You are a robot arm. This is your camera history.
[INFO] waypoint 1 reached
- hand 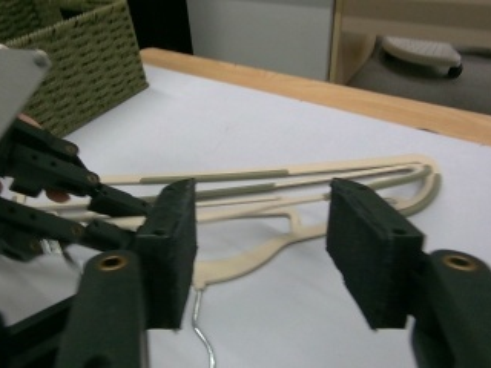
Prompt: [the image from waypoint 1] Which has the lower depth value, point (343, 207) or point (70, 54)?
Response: Point (343, 207)

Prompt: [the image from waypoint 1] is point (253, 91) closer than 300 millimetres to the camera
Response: No

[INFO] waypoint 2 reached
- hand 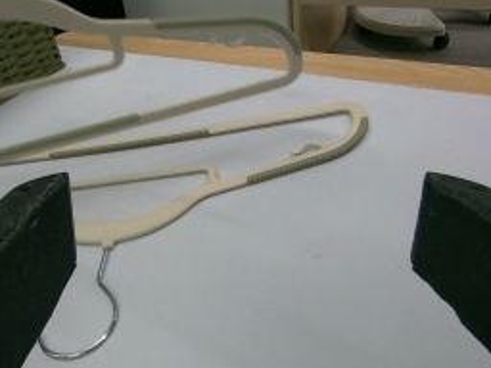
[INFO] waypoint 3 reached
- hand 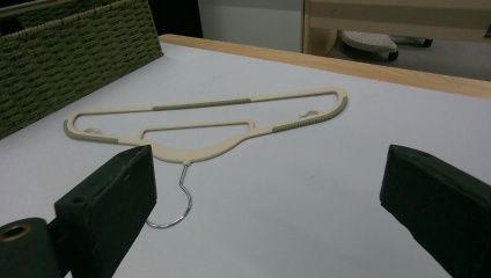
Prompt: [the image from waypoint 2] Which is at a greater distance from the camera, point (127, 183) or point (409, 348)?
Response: Point (127, 183)

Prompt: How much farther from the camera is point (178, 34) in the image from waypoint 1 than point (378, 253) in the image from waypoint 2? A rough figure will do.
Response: 1196 millimetres

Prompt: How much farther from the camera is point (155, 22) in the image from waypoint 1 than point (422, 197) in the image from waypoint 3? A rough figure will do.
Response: 1298 millimetres

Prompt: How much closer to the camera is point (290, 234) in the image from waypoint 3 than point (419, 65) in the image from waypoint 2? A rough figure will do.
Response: 258 millimetres

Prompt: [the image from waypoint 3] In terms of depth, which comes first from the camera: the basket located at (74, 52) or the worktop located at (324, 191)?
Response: The worktop

